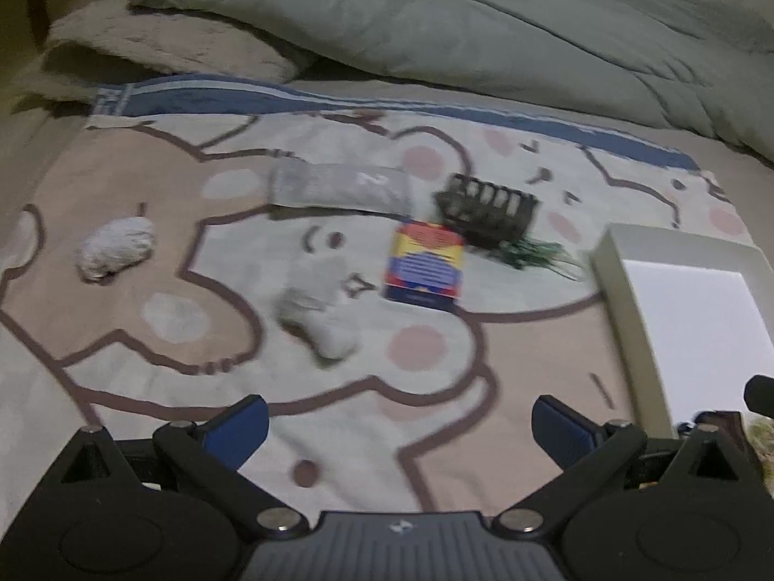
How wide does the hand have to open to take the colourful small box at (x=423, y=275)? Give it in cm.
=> I'd say 6.3 cm.
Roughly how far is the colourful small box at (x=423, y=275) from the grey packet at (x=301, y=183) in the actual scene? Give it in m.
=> I'd say 0.160 m.
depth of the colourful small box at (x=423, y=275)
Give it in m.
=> The colourful small box at (x=423, y=275) sits about 0.345 m away.
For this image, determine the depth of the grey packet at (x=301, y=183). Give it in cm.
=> It's 39.2 cm away.
